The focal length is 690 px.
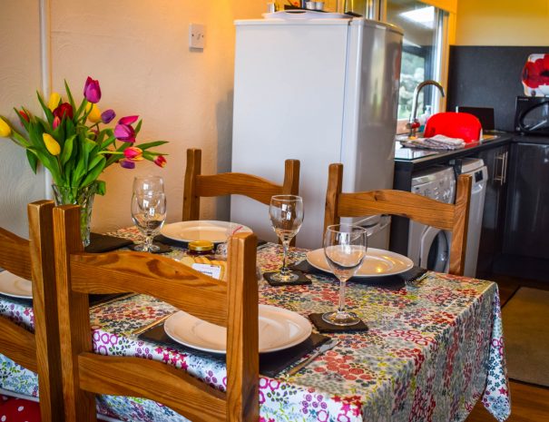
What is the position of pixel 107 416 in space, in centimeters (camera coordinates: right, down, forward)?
(-32, 39, 131)

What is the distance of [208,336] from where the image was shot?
4.00 ft

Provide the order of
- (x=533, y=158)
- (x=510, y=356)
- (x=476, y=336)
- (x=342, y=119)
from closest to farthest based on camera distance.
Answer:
(x=476, y=336), (x=342, y=119), (x=510, y=356), (x=533, y=158)

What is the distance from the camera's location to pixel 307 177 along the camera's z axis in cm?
251

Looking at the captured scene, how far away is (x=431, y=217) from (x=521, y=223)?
2769 mm

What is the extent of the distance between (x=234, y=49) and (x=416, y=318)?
1.65m

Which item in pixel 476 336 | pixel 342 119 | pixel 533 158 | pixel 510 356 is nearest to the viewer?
pixel 476 336

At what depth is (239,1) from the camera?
106 inches

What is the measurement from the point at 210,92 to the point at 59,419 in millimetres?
1648

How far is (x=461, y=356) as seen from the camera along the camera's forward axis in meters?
1.42

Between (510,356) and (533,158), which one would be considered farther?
(533,158)

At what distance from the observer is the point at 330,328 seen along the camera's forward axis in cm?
129

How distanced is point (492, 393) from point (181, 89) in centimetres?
146

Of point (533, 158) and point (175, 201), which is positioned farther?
point (533, 158)

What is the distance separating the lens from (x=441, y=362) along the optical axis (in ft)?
4.29

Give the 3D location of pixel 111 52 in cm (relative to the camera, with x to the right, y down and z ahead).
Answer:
(-50, -49, 211)

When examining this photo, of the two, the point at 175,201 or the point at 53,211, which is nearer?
the point at 53,211

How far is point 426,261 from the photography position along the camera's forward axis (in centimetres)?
301

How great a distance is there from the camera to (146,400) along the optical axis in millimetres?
1212

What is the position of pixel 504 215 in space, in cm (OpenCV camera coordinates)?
(146, 3, 436)

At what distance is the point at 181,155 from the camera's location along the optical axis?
2.50 meters

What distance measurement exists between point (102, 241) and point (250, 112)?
93 centimetres

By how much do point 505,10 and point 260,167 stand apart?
10.0ft
